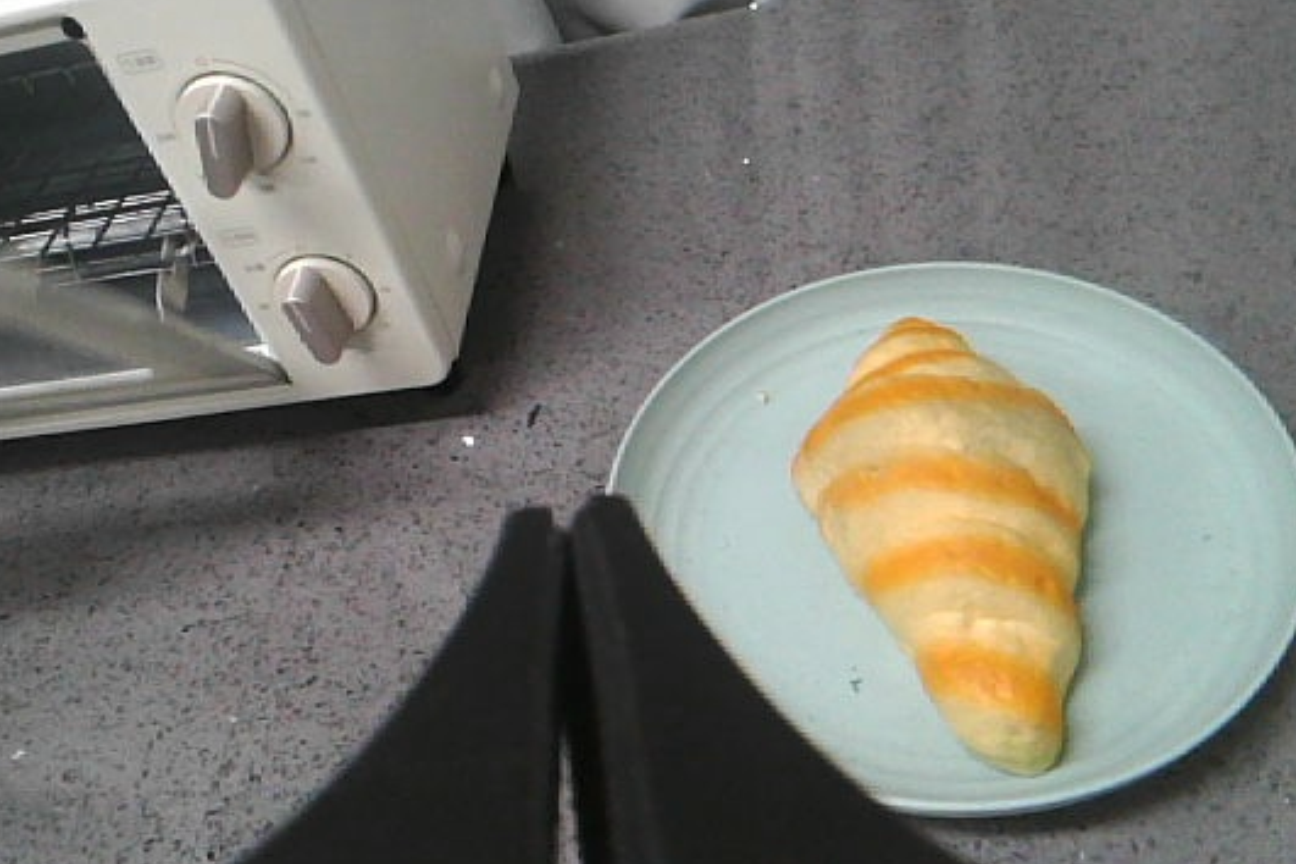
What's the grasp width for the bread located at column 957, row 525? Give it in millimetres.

80 mm wide.

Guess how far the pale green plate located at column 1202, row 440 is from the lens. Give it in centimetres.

It's roughly 37 cm from the lens.

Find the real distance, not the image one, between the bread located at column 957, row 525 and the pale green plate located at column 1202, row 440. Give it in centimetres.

I'd say 10 cm.

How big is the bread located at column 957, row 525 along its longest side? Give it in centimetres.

Around 12 cm, longest side.

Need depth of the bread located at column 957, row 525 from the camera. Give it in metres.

Roughly 0.33 m.

